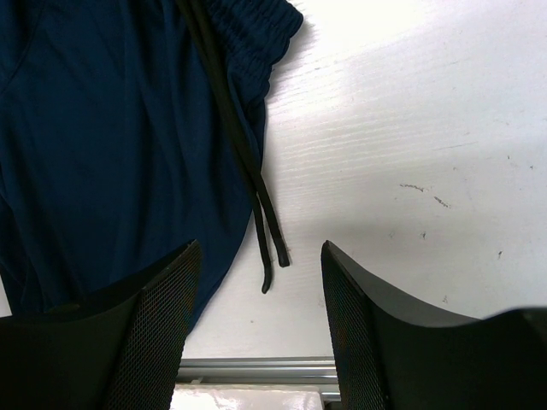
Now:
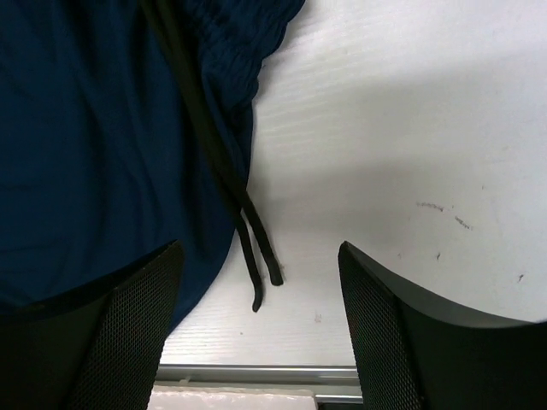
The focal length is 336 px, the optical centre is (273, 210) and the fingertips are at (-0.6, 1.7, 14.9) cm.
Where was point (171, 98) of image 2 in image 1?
[204, 95]
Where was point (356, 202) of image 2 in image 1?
[349, 185]
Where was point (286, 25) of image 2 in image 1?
[289, 39]
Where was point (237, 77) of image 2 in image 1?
[253, 76]
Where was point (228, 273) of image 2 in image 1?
[245, 254]
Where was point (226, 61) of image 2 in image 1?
[245, 64]
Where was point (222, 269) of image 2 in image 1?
[239, 252]
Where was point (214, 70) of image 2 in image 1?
[236, 70]
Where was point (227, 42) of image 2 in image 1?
[246, 50]
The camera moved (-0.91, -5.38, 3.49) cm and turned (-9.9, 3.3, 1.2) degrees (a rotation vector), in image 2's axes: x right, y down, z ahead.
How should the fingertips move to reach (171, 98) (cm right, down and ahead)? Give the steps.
Match in image 1: (204, 95)
Lens distortion: small
Without the rotation = (204, 95) rotated by (9.9, -3.3, -1.2) degrees = (174, 25)
Shift in y = 25 − 98 = -73 px
Pixels from centre = 25 − 210 = -185 px
Depth = (focal length × move down − pixels from centre × move ahead) ÷ shift = (336 × (-5.38) − (-185) × 3.49) ÷ (-73) = (-1807.68 − (-645.65)) ÷ (-73) = -1162.03 ÷ (-73) = 15.9 cm
Right of the camera = (x − centre x) × depth ÷ focal length = (171 − 273) × 15.9 ÷ 336 = -4.8 cm
Down from the camera = (y − centre y) × depth ÷ focal length = (98 − 210) × 15.9 ÷ 336 = -5.3 cm
Offset = (right, down, depth) − fingertips = (-4.8, -5.3, 15.9) − (-0.6, 1.7, 14.9) = (-4.2, -7.0, 1.0) cm
Between the fingers? no
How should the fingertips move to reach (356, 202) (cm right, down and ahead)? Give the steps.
Match in image 1: (349, 185)
Lens distortion: small
Without the rotation = (349, 185) rotated by (9.9, -3.3, -1.2) degrees = (330, 124)
Shift in y = 124 − 202 = -78 px
Pixels from centre = 124 − 210 = -86 px
Depth = (focal length × move down − pixels from centre × move ahead) ÷ shift = (336 × (-5.38) − (-86) × 3.49) ÷ (-78) = (-1807.68 − (-300.14)) ÷ (-78) = -1507.54 ÷ (-78) = 19.3 cm
Right of the camera = (x − centre x) × depth ÷ focal length = (356 − 273) × 19.3 ÷ 336 = 4.8 cm
Down from the camera = (y − centre y) × depth ÷ focal length = (202 − 210) × 19.3 ÷ 336 = -0.5 cm
Offset = (right, down, depth) − fingertips = (4.8, -0.5, 19.3) − (-0.6, 1.7, 14.9) = (5.4, -2.2, 4.4) cm
Between the fingers? no
